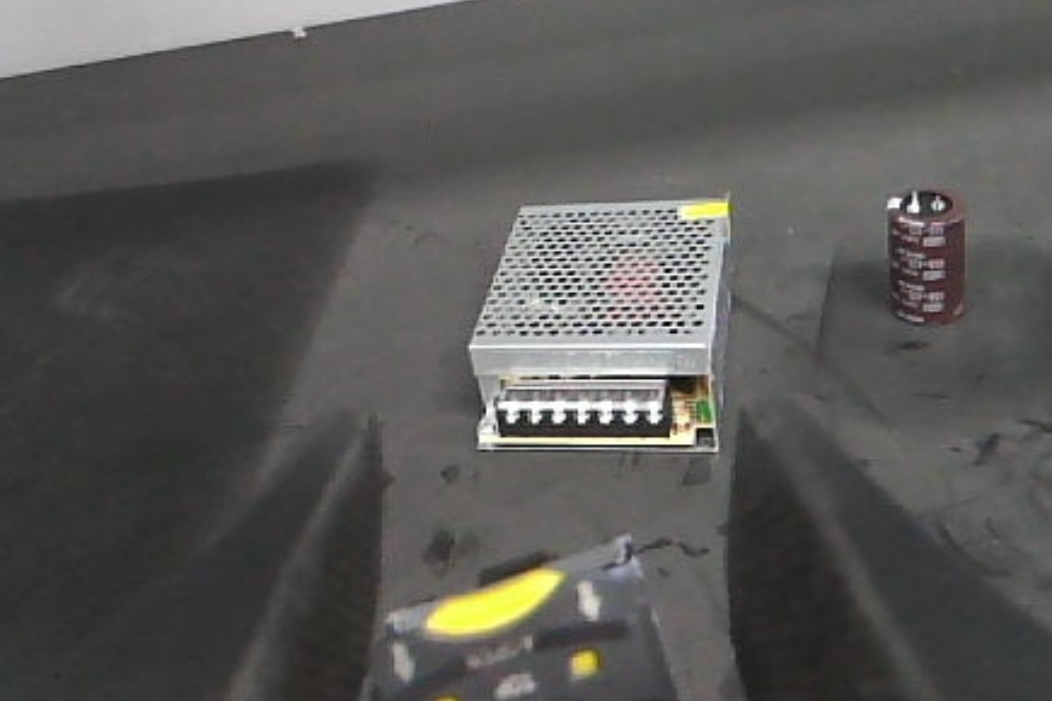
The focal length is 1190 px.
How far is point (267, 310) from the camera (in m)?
0.589
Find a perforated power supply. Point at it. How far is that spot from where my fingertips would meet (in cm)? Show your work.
Where the fingertips would meet: at (563, 486), depth ~ 12.0 cm
Perforated power supply: at (600, 329), depth ~ 46.9 cm
Ahead = object depth - fingertip depth = 46.9 - 12.0 = 34.9 cm
Right of the fingertips ~ 1.5 cm
Down from the fingertips ~ 2.6 cm
Distance = sqrt(ahead**2 + right**2 + down**2) = sqrt(34.9**2 + 1.5**2 + 2.6**2) = 35.0 cm
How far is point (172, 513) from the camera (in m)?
0.473
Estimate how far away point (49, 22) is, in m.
0.919
